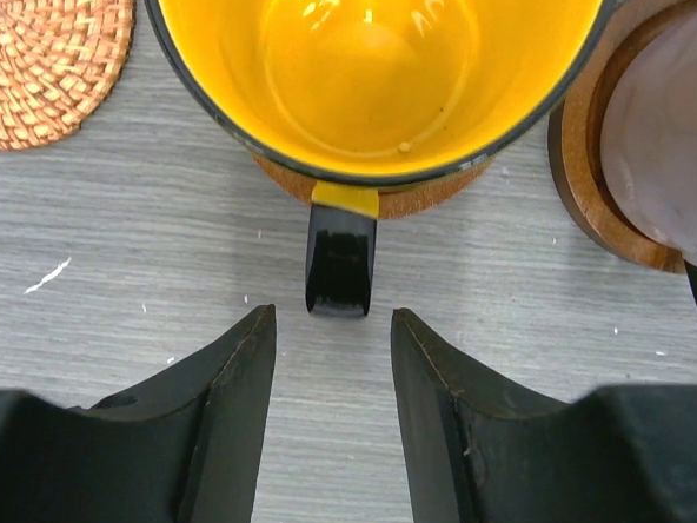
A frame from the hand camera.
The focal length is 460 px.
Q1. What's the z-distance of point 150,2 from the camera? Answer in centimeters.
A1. It's 8.7cm away.

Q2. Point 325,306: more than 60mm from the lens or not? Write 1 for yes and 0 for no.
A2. 1

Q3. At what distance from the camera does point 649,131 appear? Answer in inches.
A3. Point 649,131 sits about 5.4in away.

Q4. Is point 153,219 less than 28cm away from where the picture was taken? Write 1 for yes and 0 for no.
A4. 1

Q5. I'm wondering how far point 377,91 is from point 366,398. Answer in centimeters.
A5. Around 12.3cm.

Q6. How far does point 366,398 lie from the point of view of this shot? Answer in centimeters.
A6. About 19.6cm from the camera.

